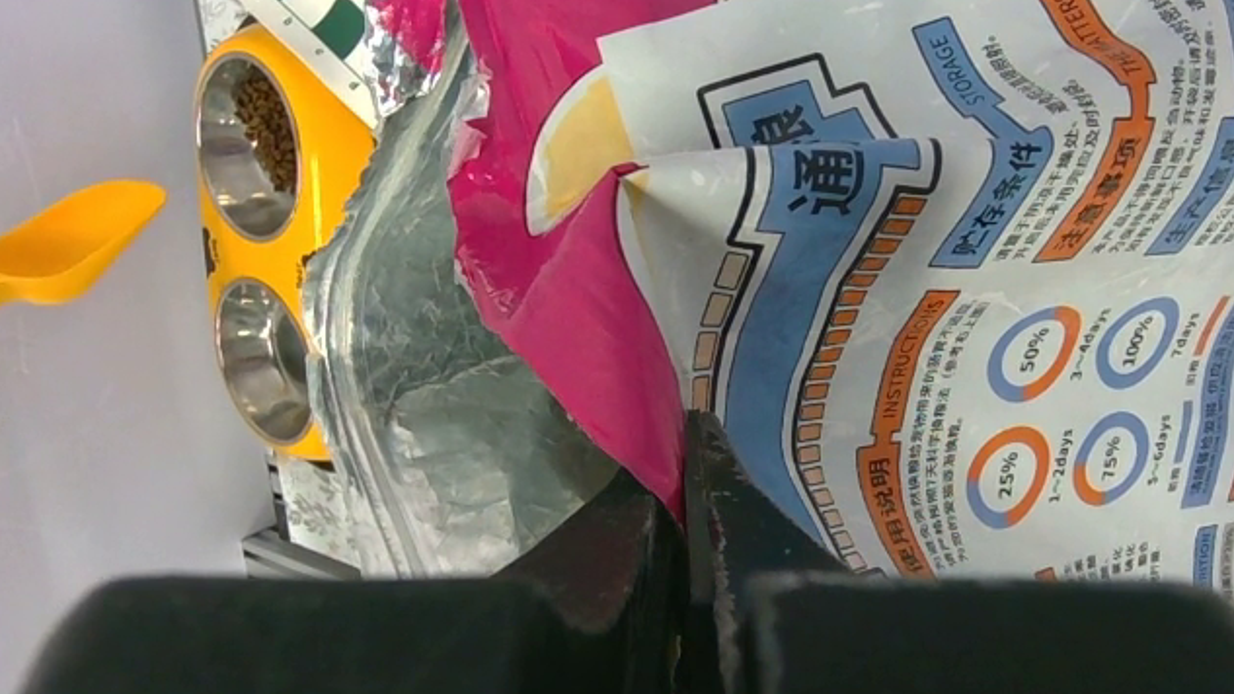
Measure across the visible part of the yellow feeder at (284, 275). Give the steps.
True size ≈ 31.7 cm
Edge pixels: (284, 47), (284, 453)
Size in the image = 453 - 47 = 406 px
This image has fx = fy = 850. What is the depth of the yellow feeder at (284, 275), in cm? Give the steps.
Depth = focal length · true size / size in the image = 850 · 31.7 / 406 = 66.4 cm
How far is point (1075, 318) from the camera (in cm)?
19.1
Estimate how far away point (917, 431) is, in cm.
17.9
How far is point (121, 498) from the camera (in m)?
0.760
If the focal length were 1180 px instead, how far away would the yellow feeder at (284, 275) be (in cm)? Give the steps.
Depth = focal length · true size / size in the image = 1180 · 31.7 / 406 = 92.1 cm
